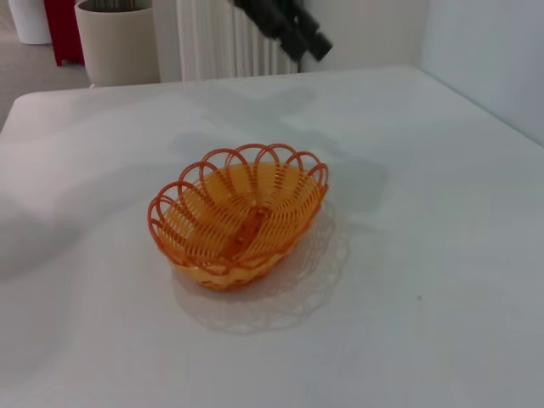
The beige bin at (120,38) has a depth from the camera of 179.0 centimetres.
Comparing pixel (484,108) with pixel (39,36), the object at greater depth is pixel (39,36).
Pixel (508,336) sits 33.5 centimetres from the camera.
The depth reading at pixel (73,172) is 51.6 centimetres.
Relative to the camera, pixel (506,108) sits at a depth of 61.9 centimetres.
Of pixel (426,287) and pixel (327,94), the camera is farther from pixel (327,94).
